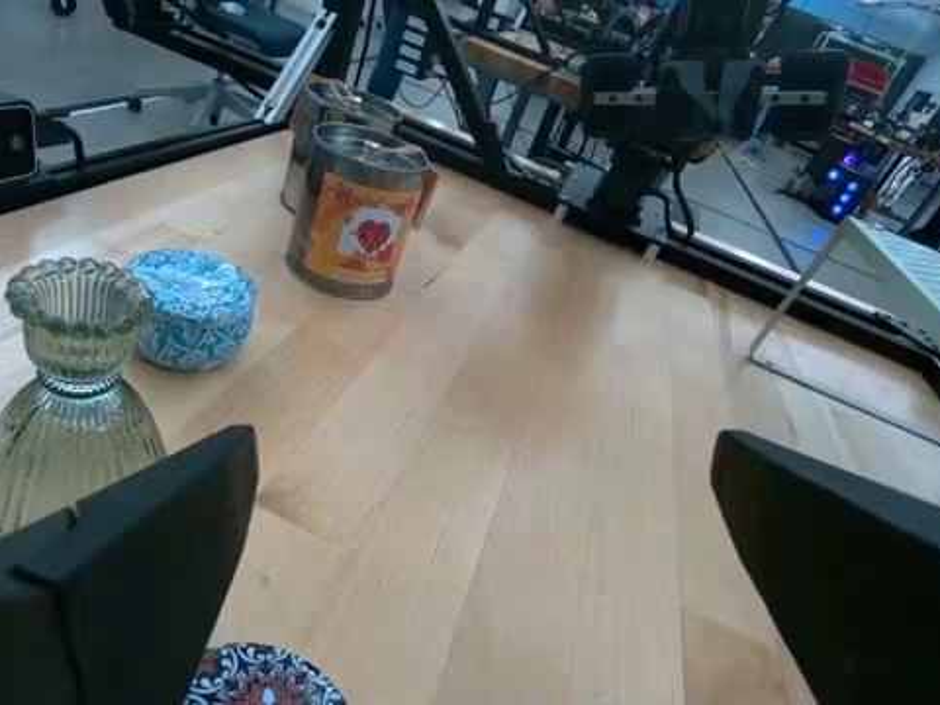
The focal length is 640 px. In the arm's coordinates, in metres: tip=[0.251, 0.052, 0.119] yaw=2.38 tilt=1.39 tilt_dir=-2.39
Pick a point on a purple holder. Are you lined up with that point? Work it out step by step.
Purple holder: at (261, 674)
Spot straight below the gripper: below the picture
Offset right in the picture ≈ -0.027 m
Offset up in the picture ≈ 0.011 m
Picture right, in the arm's axes = (cos(yaw), sin(yaw)) = (cos(2.38), sin(2.38)) = (-0.724, 0.690)
Picture up, in the arm's axes = (-sin(yaw), cos(yaw)) = (-0.690, -0.724)
Move = offset right × picture right + offset up × picture up = -0.027 × (-0.724, 0.690) + 0.011 × (-0.690, -0.724) = (0.012, -0.027) m
Target = tip + move = (0.251, 0.052) + (0.012, -0.027) = (0.263, 0.025) m
Distance to move = √(0.012² + (-0.027)²) = 0.030 m
Lined up (within 0.02 m)? 0.030 ≥ 0.02, so no
